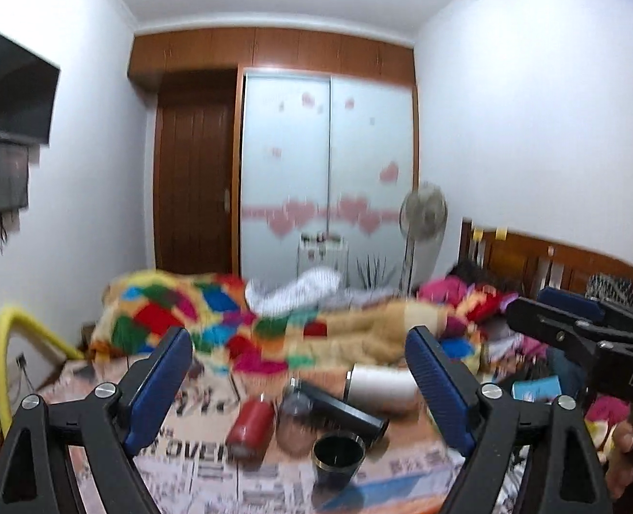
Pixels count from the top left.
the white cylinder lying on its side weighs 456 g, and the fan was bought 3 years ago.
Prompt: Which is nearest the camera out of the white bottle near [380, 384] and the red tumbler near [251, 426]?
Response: the red tumbler

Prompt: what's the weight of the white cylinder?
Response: 456 g

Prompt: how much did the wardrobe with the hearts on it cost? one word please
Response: unknown

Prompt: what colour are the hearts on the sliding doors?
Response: the hearts on the sliding doors are pink.

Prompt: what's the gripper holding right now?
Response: nothing, it's empty

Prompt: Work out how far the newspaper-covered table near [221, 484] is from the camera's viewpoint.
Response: 0.339 metres

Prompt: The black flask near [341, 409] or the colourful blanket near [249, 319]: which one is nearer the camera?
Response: the black flask

